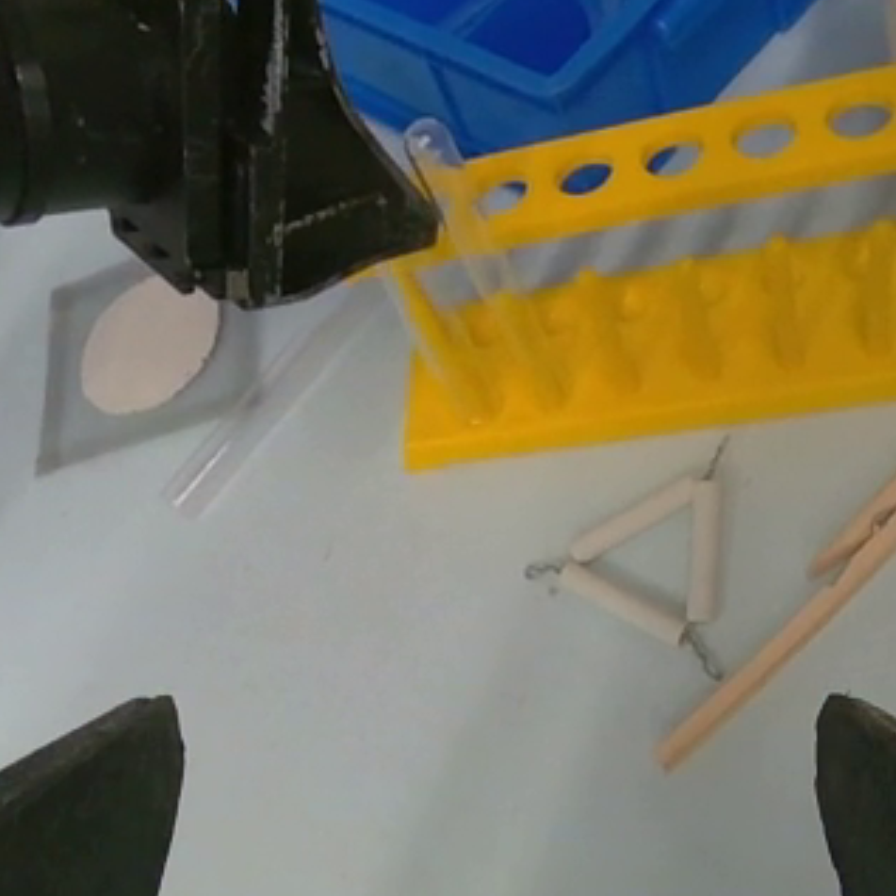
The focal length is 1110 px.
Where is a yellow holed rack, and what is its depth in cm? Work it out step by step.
Location: (857, 317)
Edge pixels: (666, 117), (709, 424)
Span in pixels = √((709 - 666)² + (424 - 117)²) = 310 px
Physical span ≈ 11.4 cm
Depth = focal length · physical span / span in pixels = 1110 · 11.4 / 310 = 40.8 cm
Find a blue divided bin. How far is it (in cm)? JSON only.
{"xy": [416, 29], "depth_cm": 46.7}
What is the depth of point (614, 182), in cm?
38.7
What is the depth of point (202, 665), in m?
0.47
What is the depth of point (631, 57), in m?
0.45
